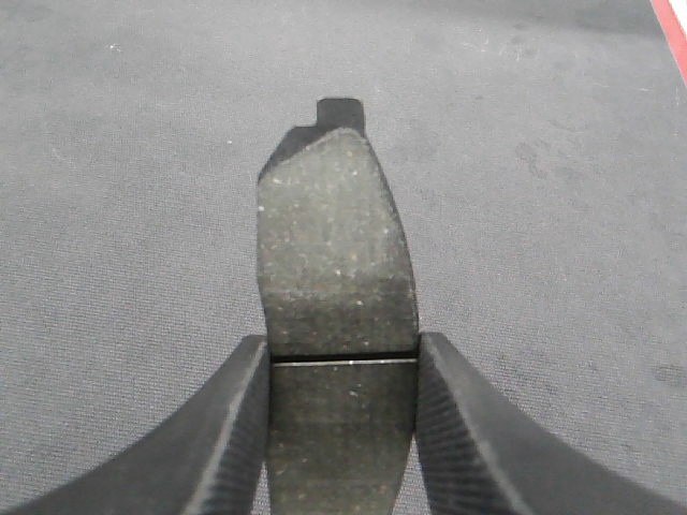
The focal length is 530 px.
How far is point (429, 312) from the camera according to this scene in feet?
1.29

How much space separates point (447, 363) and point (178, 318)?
304 millimetres

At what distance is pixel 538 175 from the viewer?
0.49 metres

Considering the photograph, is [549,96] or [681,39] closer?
[549,96]

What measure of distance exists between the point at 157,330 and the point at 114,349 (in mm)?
29

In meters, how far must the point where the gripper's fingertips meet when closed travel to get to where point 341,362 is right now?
0.003

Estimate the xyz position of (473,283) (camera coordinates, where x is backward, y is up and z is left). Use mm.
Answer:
(-412, -32, -100)

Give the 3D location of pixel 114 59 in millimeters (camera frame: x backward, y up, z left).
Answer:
(-533, 184, 230)

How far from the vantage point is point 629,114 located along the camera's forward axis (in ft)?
1.85

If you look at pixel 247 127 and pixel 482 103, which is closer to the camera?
pixel 247 127

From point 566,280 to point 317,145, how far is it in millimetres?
358

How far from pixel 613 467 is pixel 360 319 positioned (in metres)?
0.30

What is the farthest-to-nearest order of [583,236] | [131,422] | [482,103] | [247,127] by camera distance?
1. [482,103]
2. [247,127]
3. [583,236]
4. [131,422]

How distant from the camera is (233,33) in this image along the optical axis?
0.58m

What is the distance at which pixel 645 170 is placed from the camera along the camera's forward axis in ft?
1.68

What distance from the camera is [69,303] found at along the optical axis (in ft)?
1.22

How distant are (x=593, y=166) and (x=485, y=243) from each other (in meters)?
0.16

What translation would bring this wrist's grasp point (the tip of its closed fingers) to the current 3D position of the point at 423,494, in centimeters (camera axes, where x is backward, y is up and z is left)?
(-19.8, -11.9, -4.7)

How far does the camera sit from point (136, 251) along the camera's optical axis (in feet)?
1.31

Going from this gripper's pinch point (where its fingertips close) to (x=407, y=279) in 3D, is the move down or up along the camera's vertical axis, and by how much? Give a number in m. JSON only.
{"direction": "up", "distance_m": 0.022}

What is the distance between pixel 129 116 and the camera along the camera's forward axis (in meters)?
0.49

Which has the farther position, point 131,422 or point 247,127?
point 247,127

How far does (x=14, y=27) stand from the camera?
1.802 ft

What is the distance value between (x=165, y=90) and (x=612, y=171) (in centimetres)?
43.3

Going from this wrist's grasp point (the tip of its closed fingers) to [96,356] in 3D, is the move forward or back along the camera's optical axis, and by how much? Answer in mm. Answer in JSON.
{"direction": "forward", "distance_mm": 229}

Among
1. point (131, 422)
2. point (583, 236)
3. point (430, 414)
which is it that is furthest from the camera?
point (583, 236)

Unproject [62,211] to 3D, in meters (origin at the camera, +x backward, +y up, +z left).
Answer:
(-0.416, 0.024, 0.220)
